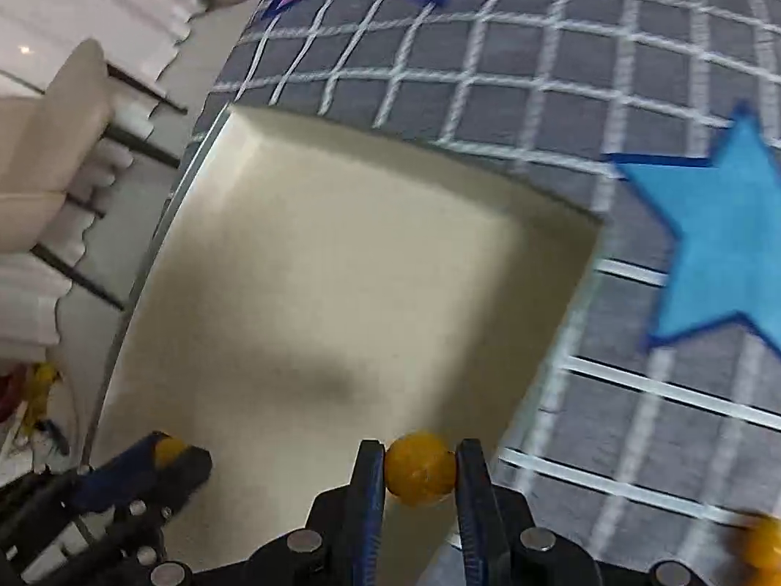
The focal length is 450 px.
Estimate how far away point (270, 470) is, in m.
0.212
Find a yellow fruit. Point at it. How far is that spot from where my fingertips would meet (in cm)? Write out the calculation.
Where the fingertips would meet: pixel (421, 465), depth ≈ 12.9 cm
Yellow fruit: pixel (417, 464), depth ≈ 11.6 cm
Forward = object depth - fingertip depth = 11.6 - 12.9 = -1.3 cm
Right of the fingertips ≈ -0.1 cm
Down from the fingertips ≈ -0.4 cm
Total distance = √(forward² + right² + down²) = √((-1.3)² + (-0.1)² + (-0.4)²) = 1.4 cm
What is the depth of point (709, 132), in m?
0.162
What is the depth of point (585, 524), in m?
0.165
